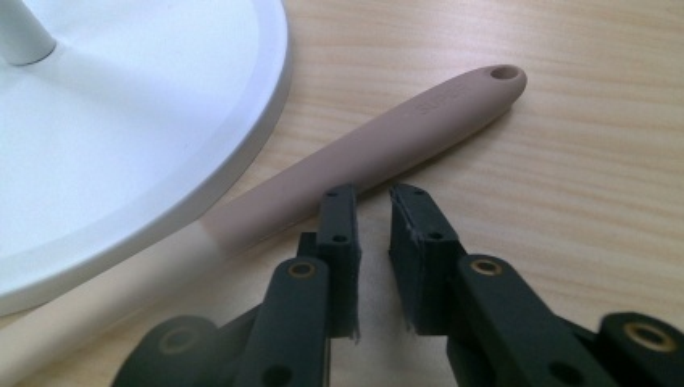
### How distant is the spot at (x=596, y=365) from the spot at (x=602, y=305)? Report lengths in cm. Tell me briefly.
Roughly 7.4cm in a straight line.

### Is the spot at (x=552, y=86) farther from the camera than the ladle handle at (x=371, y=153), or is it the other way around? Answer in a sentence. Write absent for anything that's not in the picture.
The spot at (x=552, y=86) sits farther back.

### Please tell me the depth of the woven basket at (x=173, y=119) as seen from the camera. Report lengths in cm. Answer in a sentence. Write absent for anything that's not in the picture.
absent

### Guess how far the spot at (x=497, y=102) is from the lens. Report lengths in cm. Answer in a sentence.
Its depth is about 10.9cm.

